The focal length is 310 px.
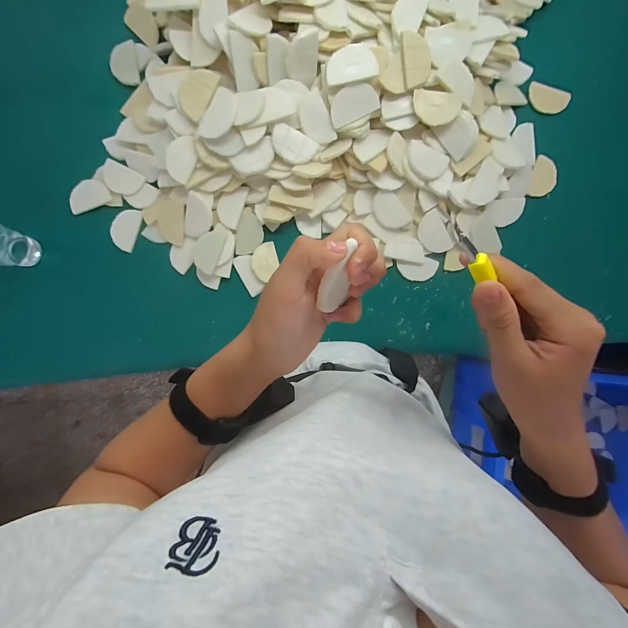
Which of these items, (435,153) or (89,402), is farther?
(89,402)

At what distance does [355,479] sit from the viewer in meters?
0.170

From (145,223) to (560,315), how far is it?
54.2 cm

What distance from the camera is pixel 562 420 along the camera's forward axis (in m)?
0.199

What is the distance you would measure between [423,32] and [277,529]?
22.82 inches

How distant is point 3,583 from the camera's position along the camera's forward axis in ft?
0.469

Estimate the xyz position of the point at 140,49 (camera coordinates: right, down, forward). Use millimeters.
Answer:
(-275, -417, 497)

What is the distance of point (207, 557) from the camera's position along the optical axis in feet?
0.440

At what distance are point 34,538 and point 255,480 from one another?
0.121m

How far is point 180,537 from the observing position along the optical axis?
0.462 feet

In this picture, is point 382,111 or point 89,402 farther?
point 89,402

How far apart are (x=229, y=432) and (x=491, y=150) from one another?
20.99 inches

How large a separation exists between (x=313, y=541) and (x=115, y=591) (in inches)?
3.10

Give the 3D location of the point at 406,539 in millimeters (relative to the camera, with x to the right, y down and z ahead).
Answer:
(47, 114, 158)

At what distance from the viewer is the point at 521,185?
1.641 ft

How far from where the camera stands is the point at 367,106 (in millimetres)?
440

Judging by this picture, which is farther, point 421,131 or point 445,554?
point 421,131

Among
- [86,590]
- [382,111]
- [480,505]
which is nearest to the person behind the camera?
[86,590]

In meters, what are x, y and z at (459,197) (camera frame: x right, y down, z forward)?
(0.218, -0.175, 0.471)

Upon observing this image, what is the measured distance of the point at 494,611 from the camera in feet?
0.477

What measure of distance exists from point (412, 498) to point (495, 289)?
0.128 metres

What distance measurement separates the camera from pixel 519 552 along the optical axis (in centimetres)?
16.1

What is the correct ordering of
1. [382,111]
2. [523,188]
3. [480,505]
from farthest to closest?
1. [523,188]
2. [382,111]
3. [480,505]
